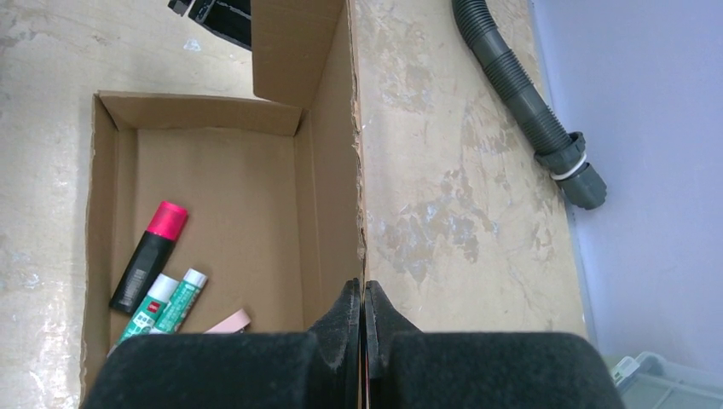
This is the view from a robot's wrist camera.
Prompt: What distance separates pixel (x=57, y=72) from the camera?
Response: 359mm

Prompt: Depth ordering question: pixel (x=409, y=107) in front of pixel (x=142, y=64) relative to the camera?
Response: no

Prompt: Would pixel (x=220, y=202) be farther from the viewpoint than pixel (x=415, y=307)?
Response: no

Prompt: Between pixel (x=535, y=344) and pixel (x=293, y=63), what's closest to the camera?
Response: pixel (x=535, y=344)

